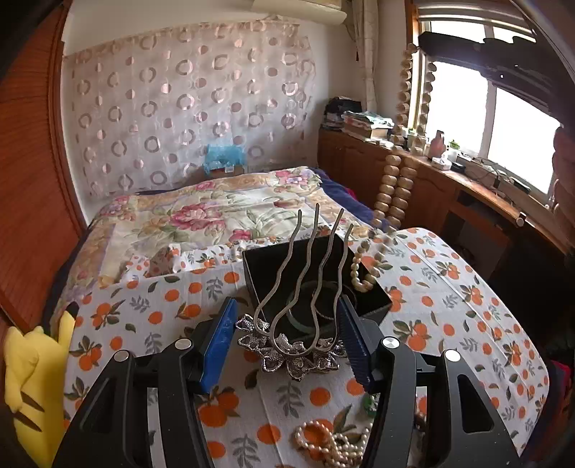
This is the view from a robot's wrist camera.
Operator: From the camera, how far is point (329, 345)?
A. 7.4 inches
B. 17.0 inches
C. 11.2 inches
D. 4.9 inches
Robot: D
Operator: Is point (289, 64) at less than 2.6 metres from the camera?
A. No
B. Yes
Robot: B
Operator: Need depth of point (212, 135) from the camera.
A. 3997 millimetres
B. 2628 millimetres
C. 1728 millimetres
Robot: C
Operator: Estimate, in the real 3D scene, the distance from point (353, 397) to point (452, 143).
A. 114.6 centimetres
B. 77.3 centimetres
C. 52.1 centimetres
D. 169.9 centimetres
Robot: D
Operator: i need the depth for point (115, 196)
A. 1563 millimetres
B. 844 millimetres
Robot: A
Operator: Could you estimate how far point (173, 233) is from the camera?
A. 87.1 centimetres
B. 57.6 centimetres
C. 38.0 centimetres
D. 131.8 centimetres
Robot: A
